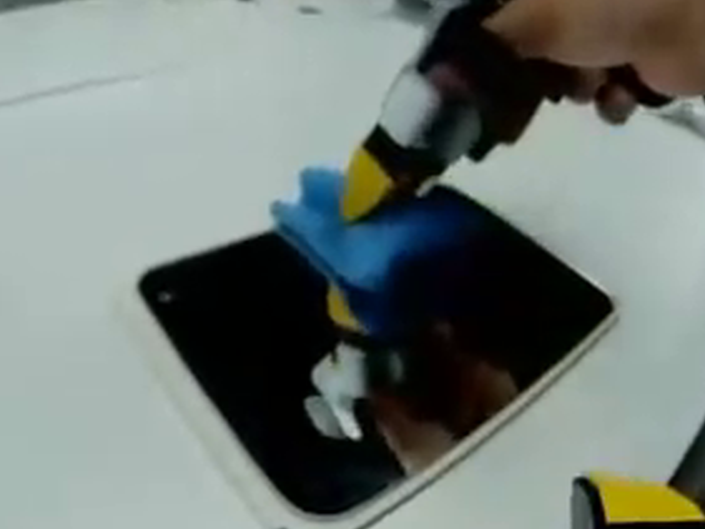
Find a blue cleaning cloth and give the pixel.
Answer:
(367, 231)

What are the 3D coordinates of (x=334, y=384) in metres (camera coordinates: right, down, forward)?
(-0.007, 0.051, 0.224)

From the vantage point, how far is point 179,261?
0.890 ft

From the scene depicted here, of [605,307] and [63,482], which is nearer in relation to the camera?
[63,482]

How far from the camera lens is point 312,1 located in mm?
1020

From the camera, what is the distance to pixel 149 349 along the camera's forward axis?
227 millimetres

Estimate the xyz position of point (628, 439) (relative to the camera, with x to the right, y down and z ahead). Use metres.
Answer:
(0.137, 0.084, 0.225)

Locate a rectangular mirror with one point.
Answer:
(430, 362)

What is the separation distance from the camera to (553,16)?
184 millimetres

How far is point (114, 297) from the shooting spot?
251 millimetres

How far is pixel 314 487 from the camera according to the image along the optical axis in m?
0.183

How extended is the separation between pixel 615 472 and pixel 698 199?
397 millimetres

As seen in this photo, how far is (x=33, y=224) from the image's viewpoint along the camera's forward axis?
28.8 cm

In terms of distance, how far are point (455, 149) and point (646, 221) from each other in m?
0.270

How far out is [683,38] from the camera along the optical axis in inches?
6.08

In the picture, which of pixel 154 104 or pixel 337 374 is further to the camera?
pixel 154 104

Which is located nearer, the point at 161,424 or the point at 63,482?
the point at 63,482

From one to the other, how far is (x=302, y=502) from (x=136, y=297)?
0.132 meters

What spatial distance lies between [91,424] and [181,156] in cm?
24.3
